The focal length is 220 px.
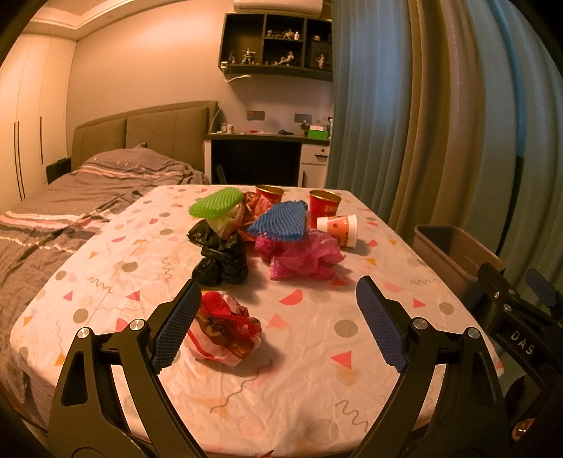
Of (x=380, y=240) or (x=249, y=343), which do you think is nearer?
(x=249, y=343)

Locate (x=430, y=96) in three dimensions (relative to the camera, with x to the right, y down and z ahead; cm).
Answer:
(47.5, -40.2, 45.8)

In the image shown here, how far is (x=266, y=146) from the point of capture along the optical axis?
1.657 metres

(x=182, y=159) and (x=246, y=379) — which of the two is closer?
(x=246, y=379)

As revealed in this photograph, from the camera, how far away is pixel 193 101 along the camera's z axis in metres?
1.713

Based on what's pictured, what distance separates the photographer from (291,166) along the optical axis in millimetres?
1648

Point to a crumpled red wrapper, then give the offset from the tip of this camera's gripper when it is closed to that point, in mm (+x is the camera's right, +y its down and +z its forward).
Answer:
(225, 331), offset (-51, 67, 51)

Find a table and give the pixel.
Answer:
(352, 352)

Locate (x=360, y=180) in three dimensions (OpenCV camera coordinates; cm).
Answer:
(41.6, -22.6, 102.8)

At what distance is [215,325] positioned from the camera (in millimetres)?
177

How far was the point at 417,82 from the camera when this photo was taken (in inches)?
19.73

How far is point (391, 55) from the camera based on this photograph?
1.948ft

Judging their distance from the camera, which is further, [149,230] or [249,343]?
[149,230]

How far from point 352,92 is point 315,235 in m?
1.148

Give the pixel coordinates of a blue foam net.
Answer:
[282, 221]

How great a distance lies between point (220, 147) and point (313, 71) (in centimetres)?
105.7

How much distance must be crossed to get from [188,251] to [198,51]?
215.4 centimetres

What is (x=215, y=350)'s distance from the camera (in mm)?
176

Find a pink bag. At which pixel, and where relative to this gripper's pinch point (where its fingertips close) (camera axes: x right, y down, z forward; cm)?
(303, 255), offset (3.5, 1.0, 18.0)

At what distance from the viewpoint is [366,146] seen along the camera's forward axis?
3.104ft

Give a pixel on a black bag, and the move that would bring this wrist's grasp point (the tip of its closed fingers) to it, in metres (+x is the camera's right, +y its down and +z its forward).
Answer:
(222, 261), offset (-0.080, 0.017, 0.161)

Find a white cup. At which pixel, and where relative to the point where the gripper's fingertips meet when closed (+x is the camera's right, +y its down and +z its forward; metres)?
[340, 228], offset (0.119, -0.026, 0.279)

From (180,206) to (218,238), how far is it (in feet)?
0.975
